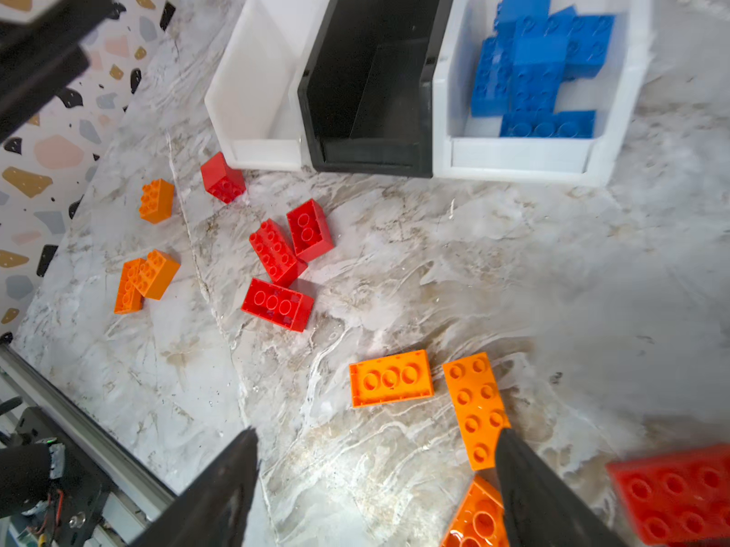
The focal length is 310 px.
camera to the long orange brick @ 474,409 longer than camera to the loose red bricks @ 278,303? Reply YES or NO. NO
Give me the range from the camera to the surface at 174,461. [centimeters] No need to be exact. around 31 centimeters
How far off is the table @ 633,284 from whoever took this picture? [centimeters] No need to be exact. around 20 centimeters
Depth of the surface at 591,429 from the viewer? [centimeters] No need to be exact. around 19 centimeters
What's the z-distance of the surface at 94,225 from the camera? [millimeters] around 498 millimeters
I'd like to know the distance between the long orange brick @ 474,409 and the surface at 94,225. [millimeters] around 600 millimeters
